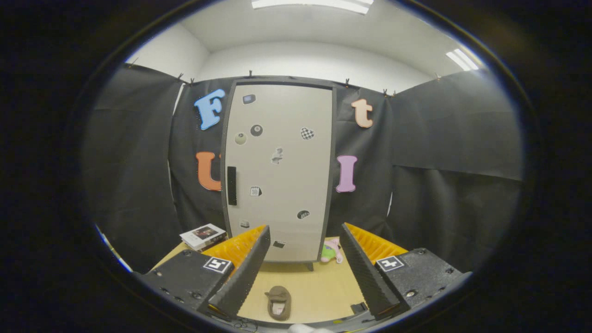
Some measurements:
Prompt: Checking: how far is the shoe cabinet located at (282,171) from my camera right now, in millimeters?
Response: ~502mm

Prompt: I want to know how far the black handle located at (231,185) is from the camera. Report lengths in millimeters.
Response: ~475mm

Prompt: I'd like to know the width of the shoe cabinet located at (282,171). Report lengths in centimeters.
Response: ~40.1cm

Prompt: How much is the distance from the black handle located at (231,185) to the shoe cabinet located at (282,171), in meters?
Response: ~0.183m

